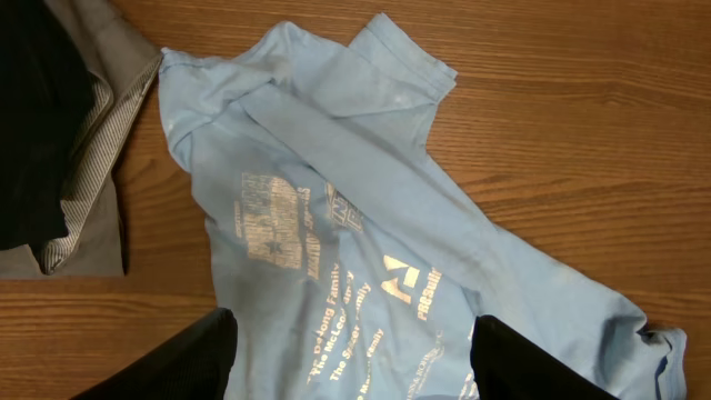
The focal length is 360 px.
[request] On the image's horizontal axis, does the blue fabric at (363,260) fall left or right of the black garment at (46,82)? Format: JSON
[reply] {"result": "right"}
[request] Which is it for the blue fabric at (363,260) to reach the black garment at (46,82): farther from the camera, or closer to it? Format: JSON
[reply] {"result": "closer"}
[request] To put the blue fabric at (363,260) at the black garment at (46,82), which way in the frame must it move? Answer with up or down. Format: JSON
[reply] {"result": "up"}
